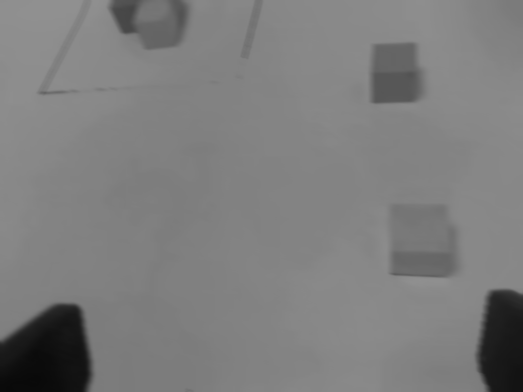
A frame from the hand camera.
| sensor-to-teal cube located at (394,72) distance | 436 mm |
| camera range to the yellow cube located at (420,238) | 338 mm |
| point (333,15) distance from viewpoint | 559 mm |
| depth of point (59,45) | 598 mm |
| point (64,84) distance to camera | 551 mm |
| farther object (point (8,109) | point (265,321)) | point (8,109) |
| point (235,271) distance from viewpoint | 381 mm |
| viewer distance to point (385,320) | 342 mm |
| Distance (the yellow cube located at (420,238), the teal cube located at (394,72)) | 168 mm |
